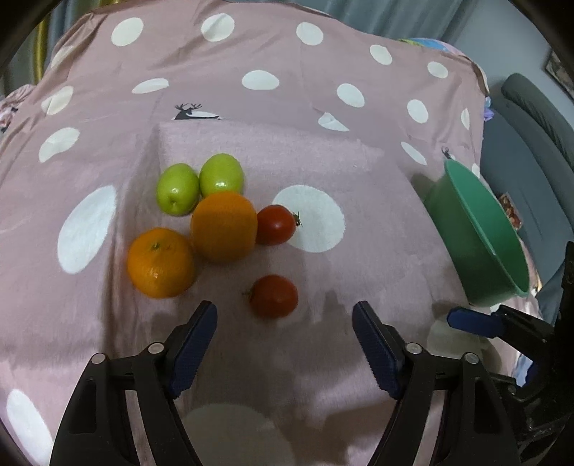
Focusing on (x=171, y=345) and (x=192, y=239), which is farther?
(x=192, y=239)

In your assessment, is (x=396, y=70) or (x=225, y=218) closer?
(x=225, y=218)

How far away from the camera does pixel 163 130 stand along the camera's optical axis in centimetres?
16.6

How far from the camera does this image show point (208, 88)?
0.283m

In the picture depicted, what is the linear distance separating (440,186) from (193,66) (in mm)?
454

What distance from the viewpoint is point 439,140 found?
42.2 cm

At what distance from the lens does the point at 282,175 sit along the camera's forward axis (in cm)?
20.7

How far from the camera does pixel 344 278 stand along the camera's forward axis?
0.168m

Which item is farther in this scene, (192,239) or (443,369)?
(192,239)

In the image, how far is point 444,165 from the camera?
19.7 centimetres

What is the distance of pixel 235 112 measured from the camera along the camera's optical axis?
0.836ft

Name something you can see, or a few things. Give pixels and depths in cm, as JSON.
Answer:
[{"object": "small round red tomato", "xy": [273, 295], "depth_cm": 12.6}, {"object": "pink polka-dot cloth", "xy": [359, 258], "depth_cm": 17.9}]

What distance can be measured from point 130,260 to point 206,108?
24.5 centimetres

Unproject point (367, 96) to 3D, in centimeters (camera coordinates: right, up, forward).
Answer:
(18.8, 33.9, 39.6)

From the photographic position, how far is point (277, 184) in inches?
7.94

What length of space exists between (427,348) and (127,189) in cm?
26.8

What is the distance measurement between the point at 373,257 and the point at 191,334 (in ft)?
0.511

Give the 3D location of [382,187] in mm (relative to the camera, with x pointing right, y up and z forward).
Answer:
(107, 63, 222)
